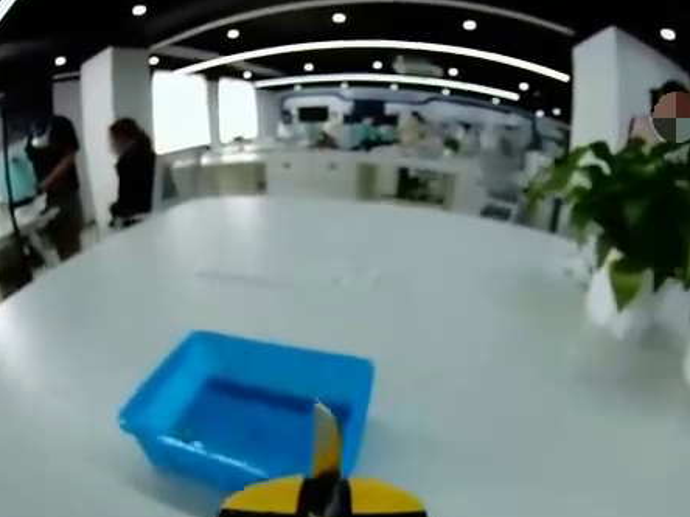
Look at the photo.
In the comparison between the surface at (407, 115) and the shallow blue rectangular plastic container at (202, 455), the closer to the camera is the shallow blue rectangular plastic container at (202, 455).
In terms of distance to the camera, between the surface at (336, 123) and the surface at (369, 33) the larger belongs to the surface at (336, 123).
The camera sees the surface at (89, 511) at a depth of 5 inches.
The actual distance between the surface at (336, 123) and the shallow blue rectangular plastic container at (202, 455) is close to 213 inches.
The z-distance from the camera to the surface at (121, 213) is 59 inches.
